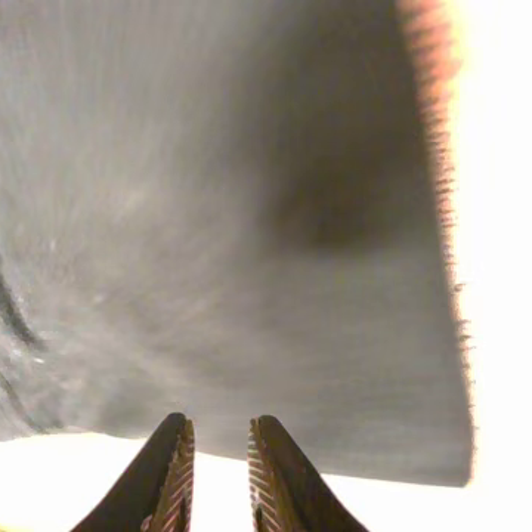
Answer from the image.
Input: What forward advance puts the fingertips level with the grey garment at (93,213)?
Output: 9.0 centimeters.
Input: Could you work out how far sideways the hand must move to line up with the grey garment at (93,213)?
Output: Left by 4.5 centimeters.
